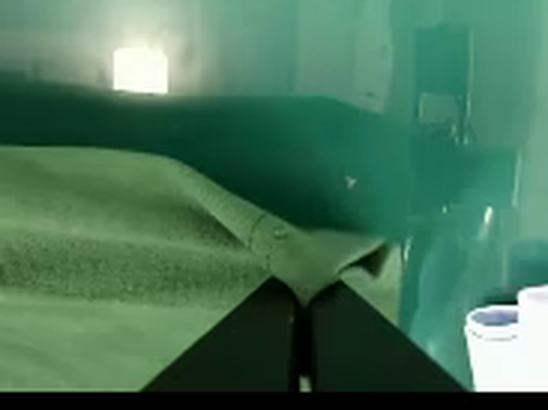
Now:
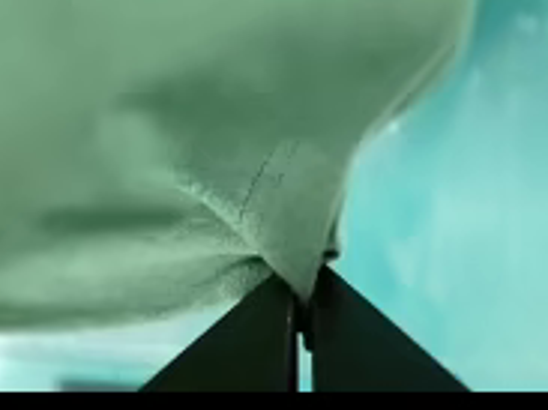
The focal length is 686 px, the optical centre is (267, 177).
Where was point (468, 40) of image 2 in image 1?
out of view
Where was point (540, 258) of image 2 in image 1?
out of view
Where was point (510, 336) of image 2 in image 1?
out of view
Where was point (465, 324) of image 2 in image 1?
out of view
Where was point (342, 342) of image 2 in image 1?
on the gripper
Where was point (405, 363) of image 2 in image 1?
on the gripper
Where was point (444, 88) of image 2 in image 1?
out of view
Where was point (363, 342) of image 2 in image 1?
on the gripper
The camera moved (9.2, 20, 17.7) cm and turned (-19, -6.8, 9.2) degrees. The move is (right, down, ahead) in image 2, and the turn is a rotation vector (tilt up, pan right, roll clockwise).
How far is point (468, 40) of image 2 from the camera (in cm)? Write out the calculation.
In image 1: out of view, so can't triangulate
Depth by eye ≈ 22.6 cm
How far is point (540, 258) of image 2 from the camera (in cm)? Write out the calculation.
In image 1: out of view, so can't triangulate
Depth by eye ≈ 26.2 cm
